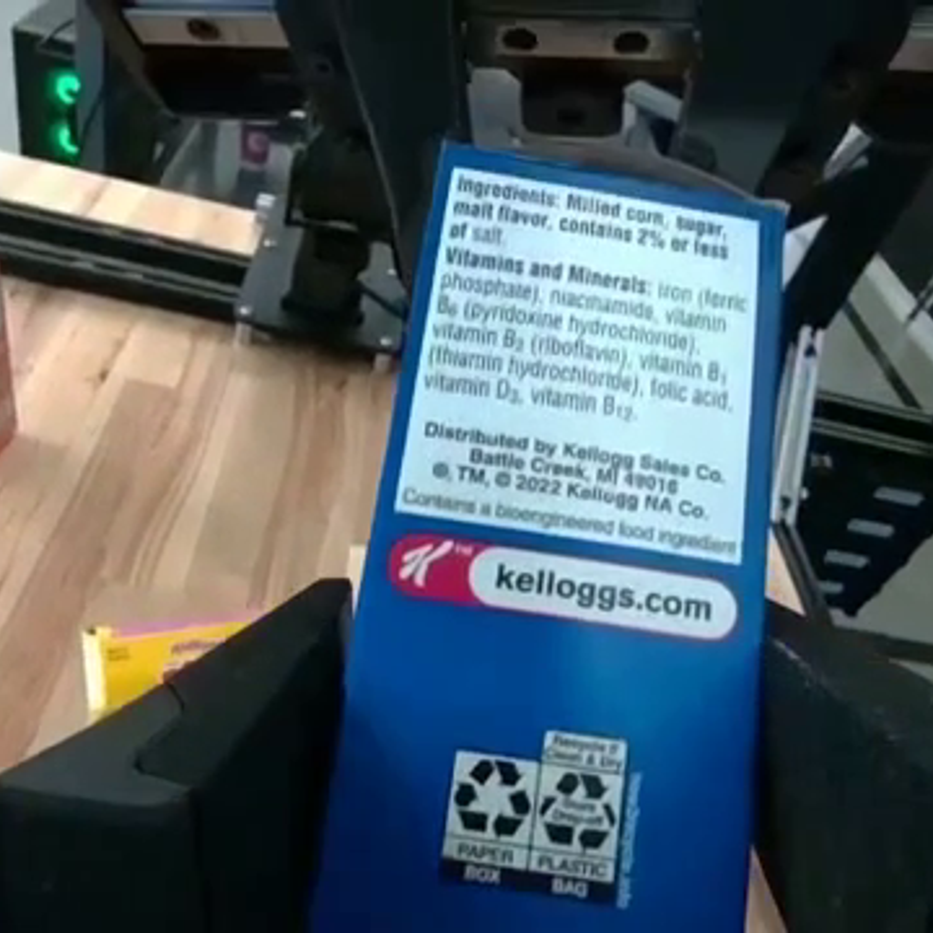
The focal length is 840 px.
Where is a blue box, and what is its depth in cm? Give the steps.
Pixel: (542, 799)
Endpoints: (372, 536), (764, 593)
Apparent span = sqrt((764 - 372)^2 + (593 - 536)^2) = 396 px
Physical span ≈ 4.2 cm
Depth = focal length * physical span / apparent span = 840 * 4.2 / 396 = 8.9 cm
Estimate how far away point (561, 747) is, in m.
0.086
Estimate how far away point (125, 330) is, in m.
0.612
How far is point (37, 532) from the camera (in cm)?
46.3
